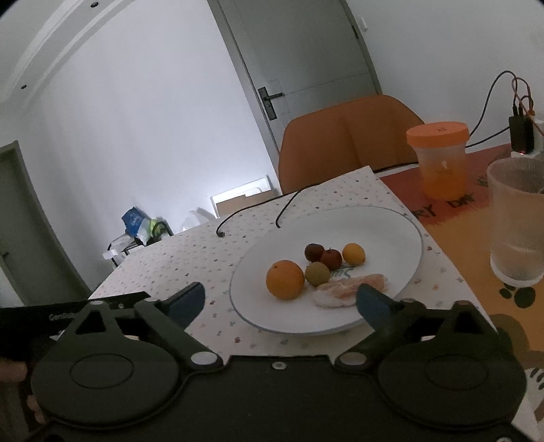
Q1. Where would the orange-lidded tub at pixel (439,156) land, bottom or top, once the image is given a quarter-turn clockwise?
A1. bottom

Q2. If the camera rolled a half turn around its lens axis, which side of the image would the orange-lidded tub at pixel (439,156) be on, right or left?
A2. left

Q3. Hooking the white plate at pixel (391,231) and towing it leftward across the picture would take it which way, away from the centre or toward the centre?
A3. toward the centre

